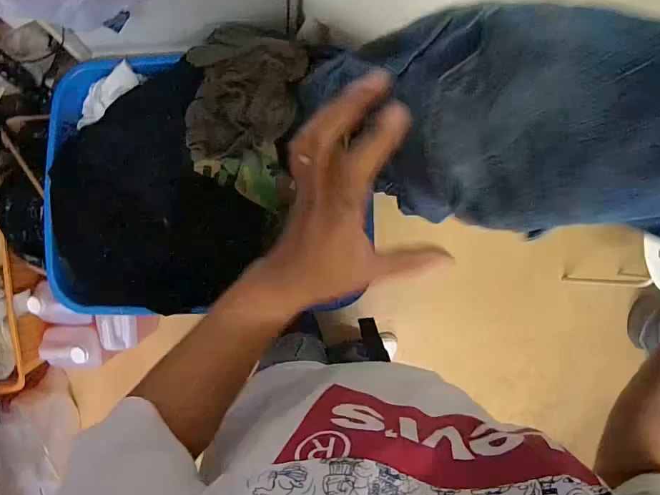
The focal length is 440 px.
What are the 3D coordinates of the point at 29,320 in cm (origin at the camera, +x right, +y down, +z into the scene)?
(-72.6, 19.8, 87.5)

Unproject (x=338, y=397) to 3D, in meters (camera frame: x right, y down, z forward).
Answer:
(0.005, 0.102, 0.288)

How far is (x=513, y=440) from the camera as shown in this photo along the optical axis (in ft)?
0.832

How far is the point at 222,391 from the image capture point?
1.088ft

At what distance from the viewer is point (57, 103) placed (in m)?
0.600

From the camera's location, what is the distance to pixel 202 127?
22.72 inches

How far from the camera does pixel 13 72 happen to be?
64.9 cm

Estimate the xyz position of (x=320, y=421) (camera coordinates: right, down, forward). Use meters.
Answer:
(-0.006, 0.107, 0.253)

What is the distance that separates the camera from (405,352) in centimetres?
137.7

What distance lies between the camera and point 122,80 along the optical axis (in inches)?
24.82

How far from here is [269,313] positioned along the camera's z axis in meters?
0.323

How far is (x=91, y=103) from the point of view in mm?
661
